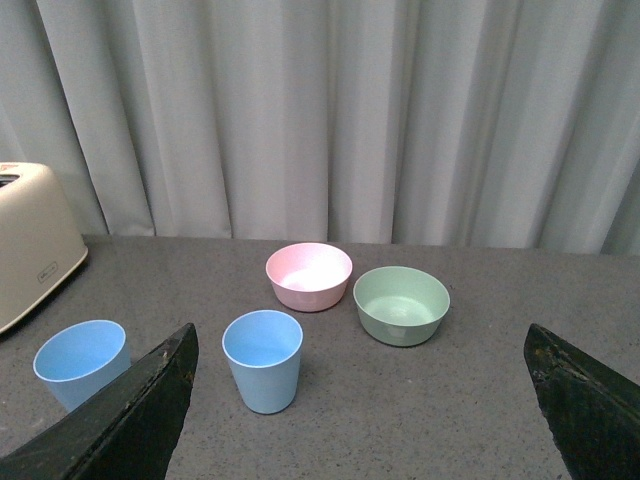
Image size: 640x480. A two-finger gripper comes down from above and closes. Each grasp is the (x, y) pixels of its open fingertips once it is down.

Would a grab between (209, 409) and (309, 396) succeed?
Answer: No

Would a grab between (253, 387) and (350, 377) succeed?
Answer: No

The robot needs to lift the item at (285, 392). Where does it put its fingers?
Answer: [[219, 362], [309, 350]]

